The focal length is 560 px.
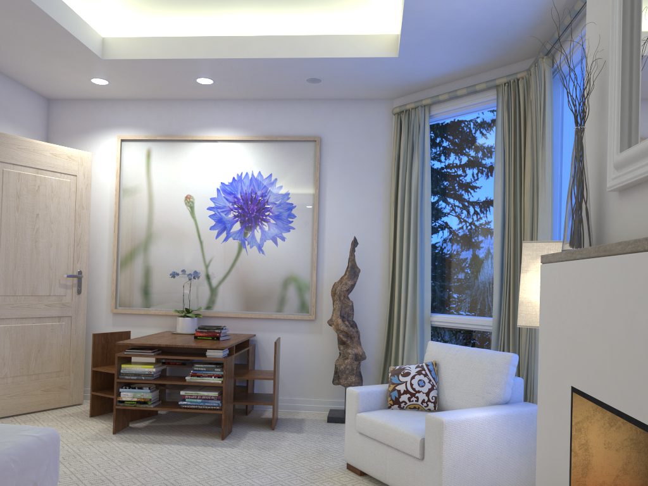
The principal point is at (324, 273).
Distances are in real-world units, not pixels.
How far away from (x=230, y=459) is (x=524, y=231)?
2.23 meters

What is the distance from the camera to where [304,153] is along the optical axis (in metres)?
4.49

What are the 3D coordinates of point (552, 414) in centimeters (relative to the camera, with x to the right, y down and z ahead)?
(65, 40, 159)

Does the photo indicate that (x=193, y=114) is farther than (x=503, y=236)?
Yes

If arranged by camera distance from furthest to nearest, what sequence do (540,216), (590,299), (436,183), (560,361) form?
(436,183) > (540,216) > (560,361) > (590,299)

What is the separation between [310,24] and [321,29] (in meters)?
0.08

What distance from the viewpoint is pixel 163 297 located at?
4.57 m

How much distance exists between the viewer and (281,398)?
14.7 ft

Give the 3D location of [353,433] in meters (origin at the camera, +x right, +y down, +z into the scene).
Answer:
(0.16, 0.87, 3.03)

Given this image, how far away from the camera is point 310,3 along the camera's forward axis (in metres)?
3.62

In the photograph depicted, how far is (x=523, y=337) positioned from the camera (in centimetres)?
344

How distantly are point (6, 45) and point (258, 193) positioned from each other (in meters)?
1.96

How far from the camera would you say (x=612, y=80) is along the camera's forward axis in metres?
1.42

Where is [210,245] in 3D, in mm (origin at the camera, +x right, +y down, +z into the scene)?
(-922, -221, 4550)

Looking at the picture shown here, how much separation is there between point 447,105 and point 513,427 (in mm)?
2387

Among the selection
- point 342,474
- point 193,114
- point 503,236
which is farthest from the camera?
point 193,114

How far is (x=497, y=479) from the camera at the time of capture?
2588 mm

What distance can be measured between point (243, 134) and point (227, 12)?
3.38 ft

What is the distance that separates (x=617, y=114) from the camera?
136cm

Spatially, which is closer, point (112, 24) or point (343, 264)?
point (112, 24)

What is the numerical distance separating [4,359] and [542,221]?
12.2ft

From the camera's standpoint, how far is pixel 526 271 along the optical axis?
2067 millimetres

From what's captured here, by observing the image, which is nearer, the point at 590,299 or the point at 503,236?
the point at 590,299
